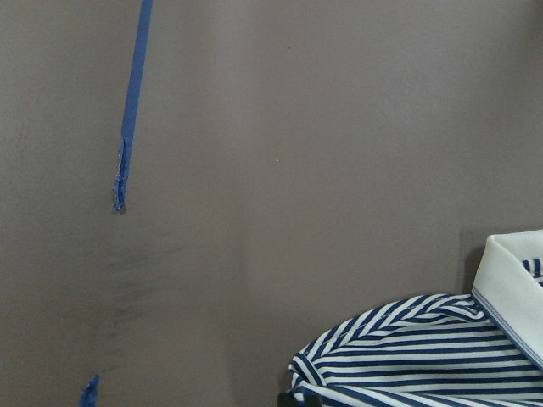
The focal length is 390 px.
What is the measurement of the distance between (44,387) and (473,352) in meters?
0.261

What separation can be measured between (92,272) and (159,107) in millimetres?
132

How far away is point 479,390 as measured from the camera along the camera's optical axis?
23.3 centimetres

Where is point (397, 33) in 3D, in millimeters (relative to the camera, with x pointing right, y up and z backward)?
(103, 142, -325)

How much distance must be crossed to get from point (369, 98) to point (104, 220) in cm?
21.5

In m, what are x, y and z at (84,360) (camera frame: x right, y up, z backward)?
(-0.116, -0.096, -0.244)

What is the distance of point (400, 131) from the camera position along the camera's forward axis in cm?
29.4

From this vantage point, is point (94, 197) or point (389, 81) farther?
point (389, 81)

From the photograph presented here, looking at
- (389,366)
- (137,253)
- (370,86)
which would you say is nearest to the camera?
(389,366)

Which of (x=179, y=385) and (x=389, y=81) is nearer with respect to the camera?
(x=179, y=385)

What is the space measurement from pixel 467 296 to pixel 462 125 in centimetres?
12.7

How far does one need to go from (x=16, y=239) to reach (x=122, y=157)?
3.57 inches

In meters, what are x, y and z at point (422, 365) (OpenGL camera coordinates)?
(0.091, -0.096, -0.237)

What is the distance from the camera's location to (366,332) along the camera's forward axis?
9.61 inches

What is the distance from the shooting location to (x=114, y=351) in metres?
0.246

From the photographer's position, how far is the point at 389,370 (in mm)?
236

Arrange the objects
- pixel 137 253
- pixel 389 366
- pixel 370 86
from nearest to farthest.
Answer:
pixel 389 366 → pixel 137 253 → pixel 370 86

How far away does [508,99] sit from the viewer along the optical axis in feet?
0.991

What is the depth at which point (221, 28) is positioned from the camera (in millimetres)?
329

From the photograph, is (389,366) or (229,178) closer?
(389,366)

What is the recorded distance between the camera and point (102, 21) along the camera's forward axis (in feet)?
1.096

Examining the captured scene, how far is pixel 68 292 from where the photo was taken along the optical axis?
0.848ft

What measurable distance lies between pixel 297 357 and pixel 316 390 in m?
0.034
